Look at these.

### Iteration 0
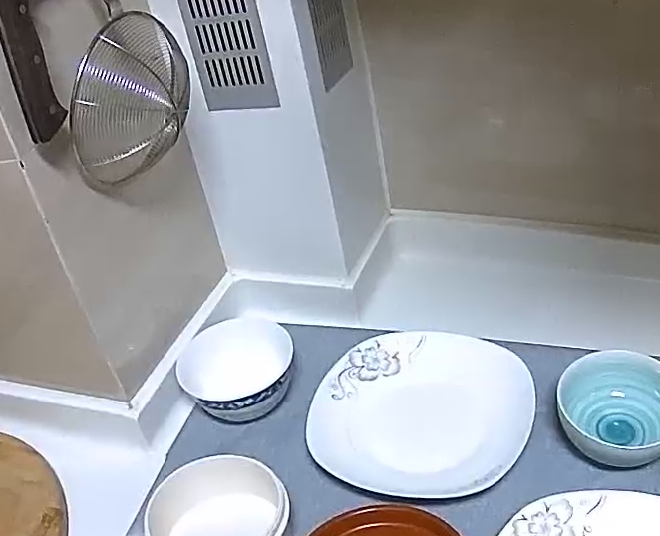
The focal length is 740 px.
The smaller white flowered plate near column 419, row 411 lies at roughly 681 mm from the camera.
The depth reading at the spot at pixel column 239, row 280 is 833 mm.
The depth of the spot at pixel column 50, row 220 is 571 mm.

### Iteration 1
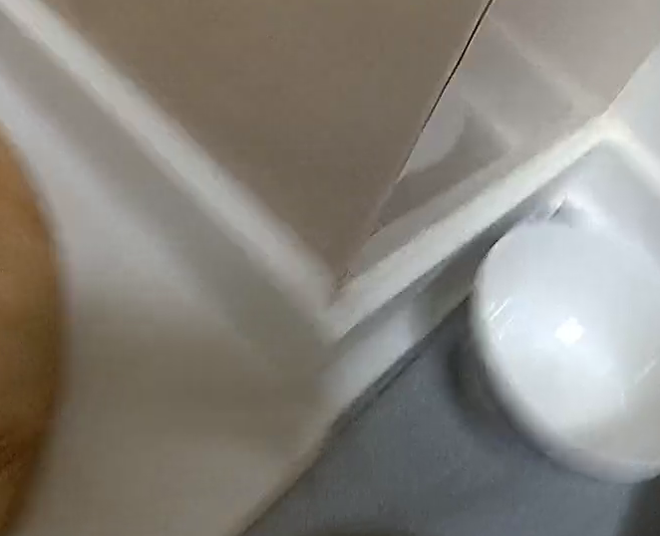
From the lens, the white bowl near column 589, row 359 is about 293 mm away.

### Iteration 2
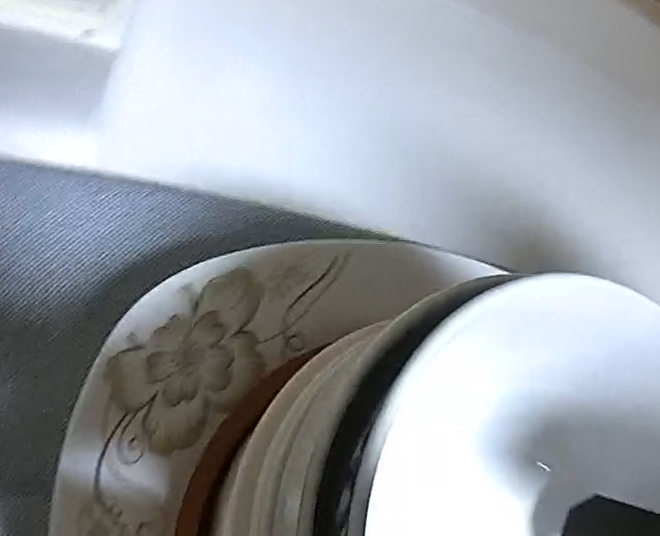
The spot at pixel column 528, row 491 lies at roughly 174 mm from the camera.
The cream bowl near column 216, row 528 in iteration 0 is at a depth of 595 mm.
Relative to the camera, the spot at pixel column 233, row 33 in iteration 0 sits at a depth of 662 mm.
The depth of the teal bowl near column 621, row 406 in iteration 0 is 638 mm.
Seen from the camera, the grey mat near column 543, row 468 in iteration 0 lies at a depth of 610 mm.
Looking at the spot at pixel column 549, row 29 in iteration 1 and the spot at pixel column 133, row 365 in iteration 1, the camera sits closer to the spot at pixel column 549, row 29 in iteration 1.
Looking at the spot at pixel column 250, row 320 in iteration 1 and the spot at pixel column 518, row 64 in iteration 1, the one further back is the spot at pixel column 250, row 320 in iteration 1.
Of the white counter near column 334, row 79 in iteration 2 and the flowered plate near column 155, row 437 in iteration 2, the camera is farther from the white counter.
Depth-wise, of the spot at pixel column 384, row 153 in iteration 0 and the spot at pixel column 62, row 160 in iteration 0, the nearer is the spot at pixel column 62, row 160 in iteration 0.
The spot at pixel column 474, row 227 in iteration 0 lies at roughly 853 mm from the camera.
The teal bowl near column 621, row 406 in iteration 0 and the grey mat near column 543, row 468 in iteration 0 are 99 mm apart.
